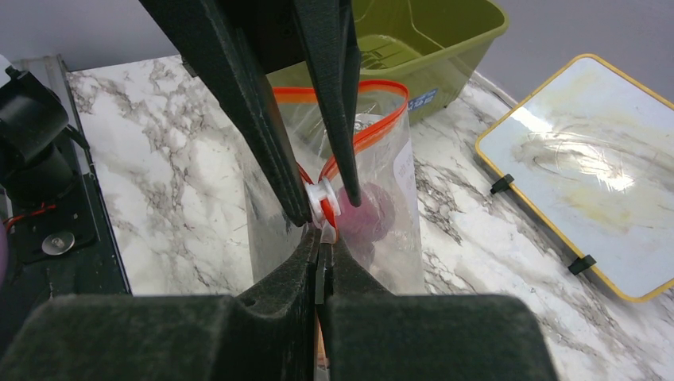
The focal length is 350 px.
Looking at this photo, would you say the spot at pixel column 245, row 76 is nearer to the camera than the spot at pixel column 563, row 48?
yes
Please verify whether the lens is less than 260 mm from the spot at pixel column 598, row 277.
no
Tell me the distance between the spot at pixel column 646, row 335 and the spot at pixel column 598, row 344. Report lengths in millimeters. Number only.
74
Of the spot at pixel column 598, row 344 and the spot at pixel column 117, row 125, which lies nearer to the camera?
spot at pixel column 598, row 344
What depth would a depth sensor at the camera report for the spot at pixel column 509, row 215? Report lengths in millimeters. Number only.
506
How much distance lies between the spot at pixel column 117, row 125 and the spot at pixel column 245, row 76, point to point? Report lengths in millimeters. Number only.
492
